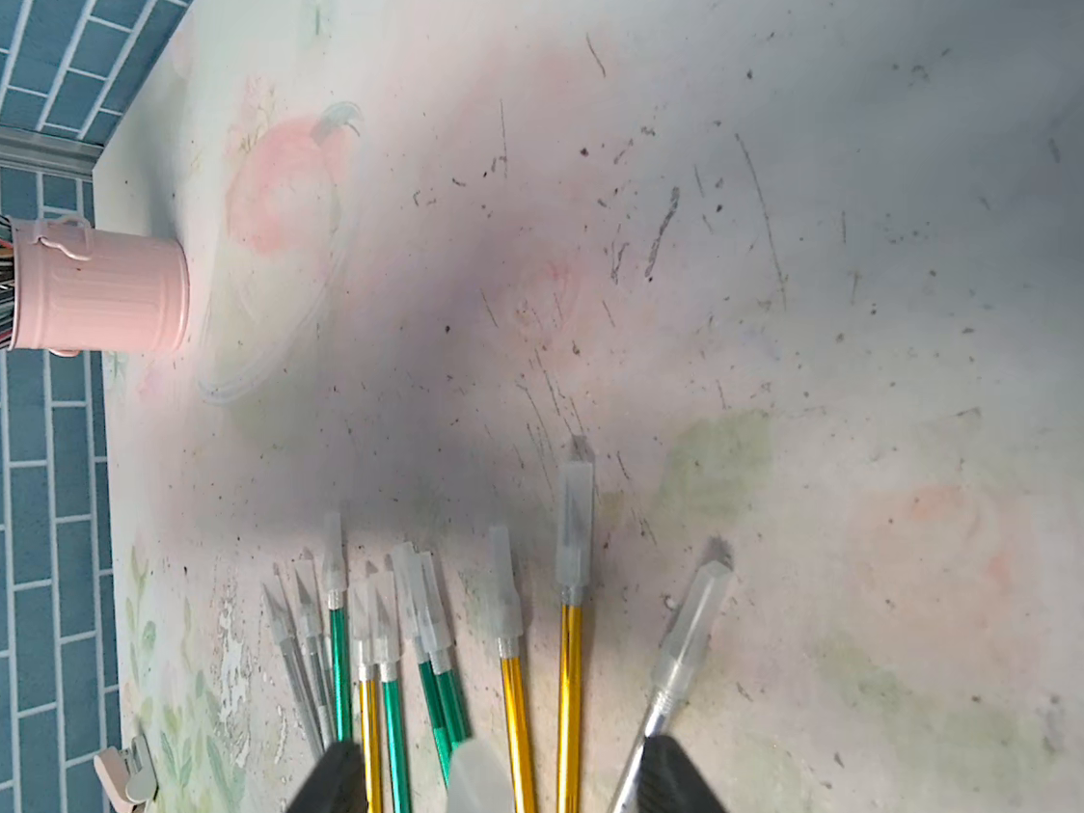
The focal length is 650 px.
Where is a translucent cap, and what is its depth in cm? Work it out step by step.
Pixel: (684, 647)
Edges: (664, 695), (719, 559)
Size in pixels = √((719 - 664)² + (695 - 559)²) = 147 px
Real size ≈ 4.9 cm
Distance from the camera = focal length · real size / size in pixels = 650 · 4.9 / 147 = 21.7 cm
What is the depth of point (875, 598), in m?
0.171
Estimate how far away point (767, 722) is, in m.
0.193
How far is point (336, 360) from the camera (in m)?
0.366
